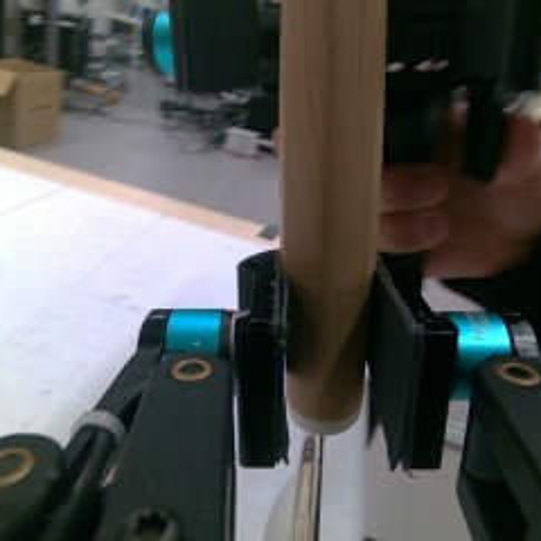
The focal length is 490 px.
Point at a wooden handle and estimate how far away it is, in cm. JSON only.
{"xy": [332, 28], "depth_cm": 7.7}
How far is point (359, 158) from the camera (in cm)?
8.4
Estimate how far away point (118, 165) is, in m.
2.555
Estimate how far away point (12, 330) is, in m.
0.335
